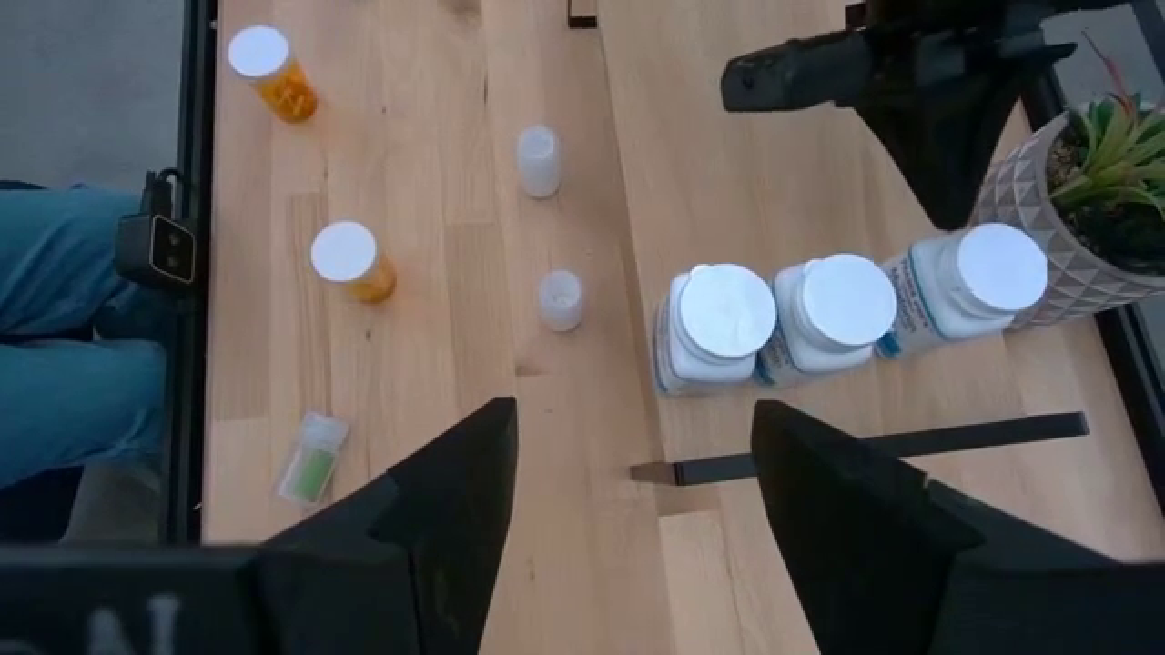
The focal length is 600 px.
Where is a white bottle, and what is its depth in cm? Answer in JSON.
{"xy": [834, 290], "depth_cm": 24.1}
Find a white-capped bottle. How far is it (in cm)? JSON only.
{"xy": [718, 308], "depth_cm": 23.7}
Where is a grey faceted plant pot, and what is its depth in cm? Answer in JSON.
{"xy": [1094, 288], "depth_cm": 38.1}
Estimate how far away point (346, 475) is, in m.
0.436
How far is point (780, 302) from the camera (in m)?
0.265
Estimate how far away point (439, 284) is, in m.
0.473
